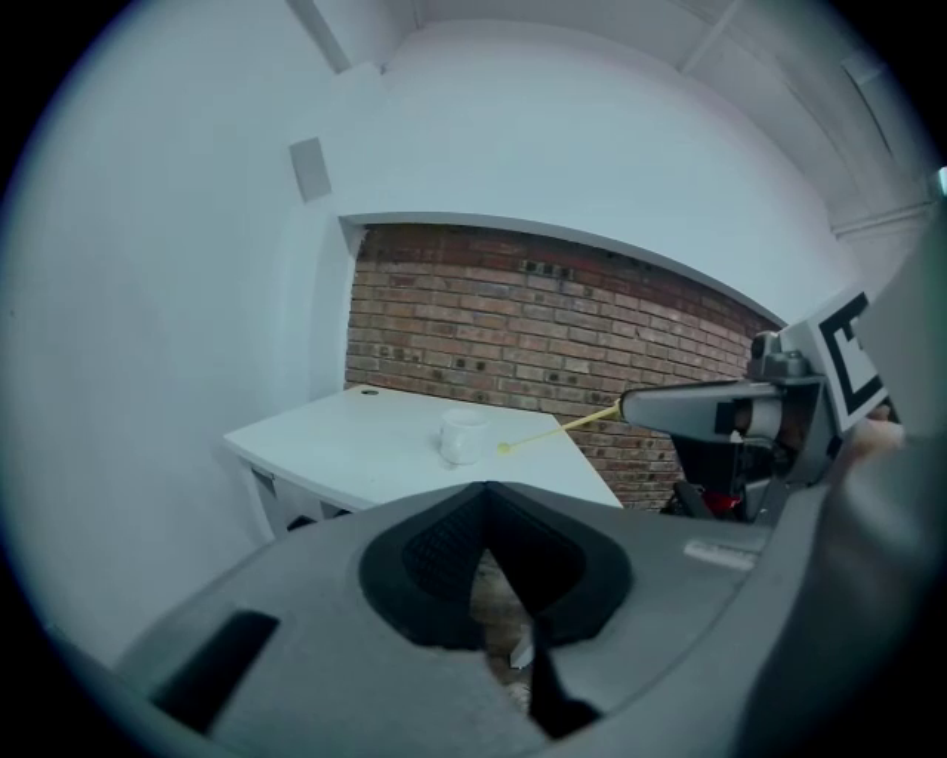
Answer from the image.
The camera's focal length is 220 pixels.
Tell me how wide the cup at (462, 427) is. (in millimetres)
That'd be about 82 mm.

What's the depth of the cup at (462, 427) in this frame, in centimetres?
39.9 cm.

